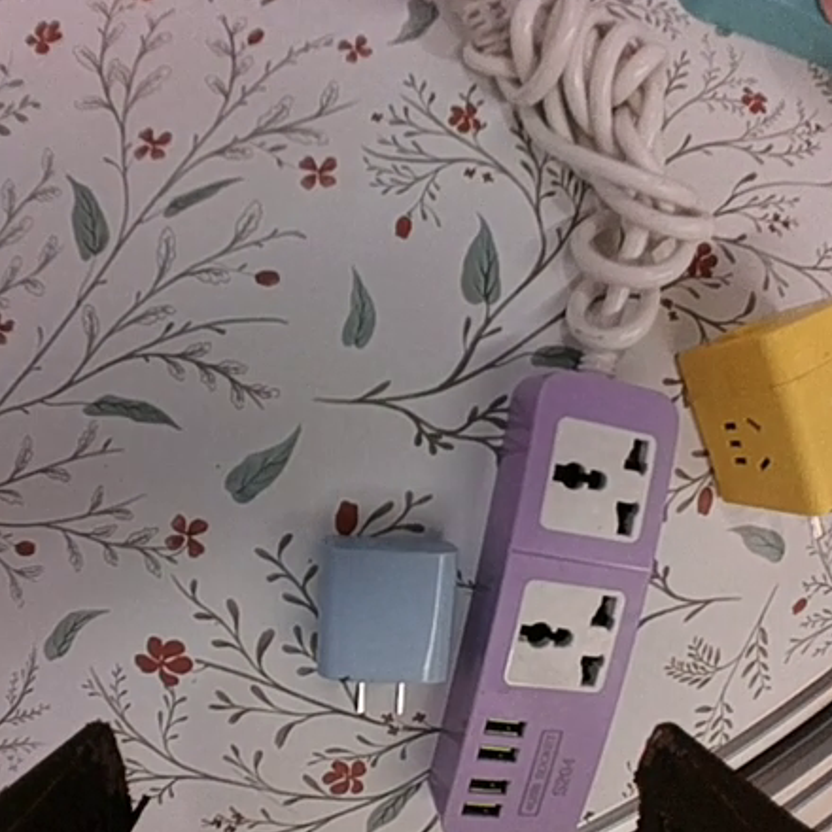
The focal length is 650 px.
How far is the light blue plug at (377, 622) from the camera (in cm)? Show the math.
Physical size ≈ 4.2 cm
Endpoints: (317, 620), (455, 626)
Size in pixels = √((455 − 317)² + (626 − 620)²) = 138 px
Distance = focal length × physical size ÷ size in pixels = 650 × 4.2 ÷ 138 = 19.8 cm
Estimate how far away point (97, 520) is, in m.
0.207
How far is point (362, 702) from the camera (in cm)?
21.3
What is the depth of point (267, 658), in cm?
21.1
